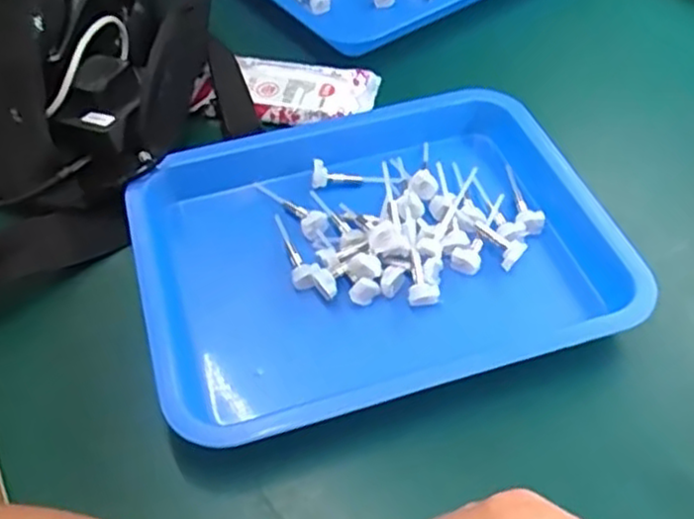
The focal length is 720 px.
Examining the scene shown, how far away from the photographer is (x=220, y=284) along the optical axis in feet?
1.461

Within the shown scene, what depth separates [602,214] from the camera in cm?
44.0

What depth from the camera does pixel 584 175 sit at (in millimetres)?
525

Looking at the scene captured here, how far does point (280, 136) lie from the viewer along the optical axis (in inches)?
19.83

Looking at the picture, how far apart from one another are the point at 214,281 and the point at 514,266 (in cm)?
18.8

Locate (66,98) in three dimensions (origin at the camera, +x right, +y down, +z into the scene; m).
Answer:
(-0.194, -0.112, 0.500)

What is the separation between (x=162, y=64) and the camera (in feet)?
1.659

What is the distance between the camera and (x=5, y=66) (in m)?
0.562

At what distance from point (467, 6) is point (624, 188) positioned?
0.236 m

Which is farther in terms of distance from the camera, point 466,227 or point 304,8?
point 304,8

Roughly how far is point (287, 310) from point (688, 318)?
243mm

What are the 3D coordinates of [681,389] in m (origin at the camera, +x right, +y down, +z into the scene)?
(0.197, 0.076, 0.421)

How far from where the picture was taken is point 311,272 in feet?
1.441

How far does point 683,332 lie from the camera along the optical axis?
0.429 m

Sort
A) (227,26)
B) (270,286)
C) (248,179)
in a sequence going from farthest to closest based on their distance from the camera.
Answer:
(227,26) > (248,179) > (270,286)

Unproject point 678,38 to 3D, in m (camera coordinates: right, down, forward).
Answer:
(0.290, -0.194, 0.629)

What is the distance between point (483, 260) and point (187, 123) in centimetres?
25.5

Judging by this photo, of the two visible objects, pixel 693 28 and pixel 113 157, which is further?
pixel 693 28

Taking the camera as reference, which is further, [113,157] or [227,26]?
[227,26]

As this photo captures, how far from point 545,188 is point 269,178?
19.1cm

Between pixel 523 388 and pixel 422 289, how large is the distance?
0.081 m

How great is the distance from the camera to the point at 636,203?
1.671 ft

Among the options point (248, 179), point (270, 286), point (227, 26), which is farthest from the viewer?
point (227, 26)
